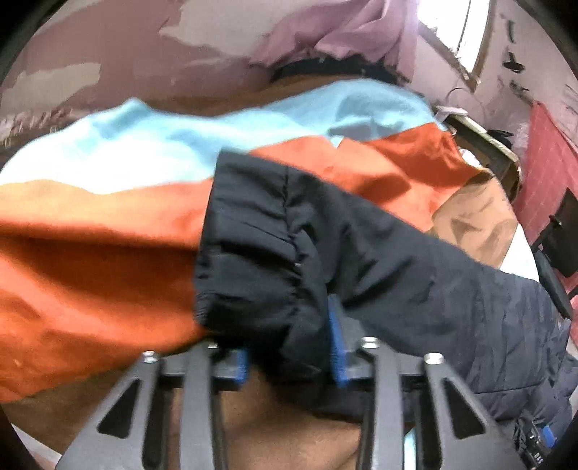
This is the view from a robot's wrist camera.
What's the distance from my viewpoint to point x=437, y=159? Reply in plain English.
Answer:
Somewhere near 31.1 cm.
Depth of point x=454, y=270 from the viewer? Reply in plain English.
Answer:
It's about 13.8 cm away.
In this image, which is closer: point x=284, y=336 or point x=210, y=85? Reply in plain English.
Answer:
That would be point x=284, y=336.
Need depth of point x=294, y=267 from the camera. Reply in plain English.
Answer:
It's 9.5 cm away.
